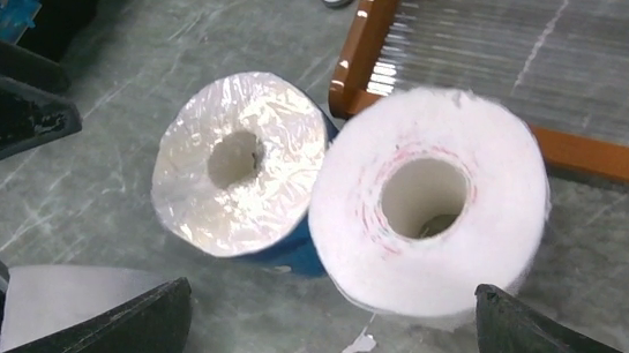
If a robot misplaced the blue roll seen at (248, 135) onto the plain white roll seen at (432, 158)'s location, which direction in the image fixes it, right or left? left
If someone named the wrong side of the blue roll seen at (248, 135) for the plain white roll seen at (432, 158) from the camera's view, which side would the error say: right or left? left
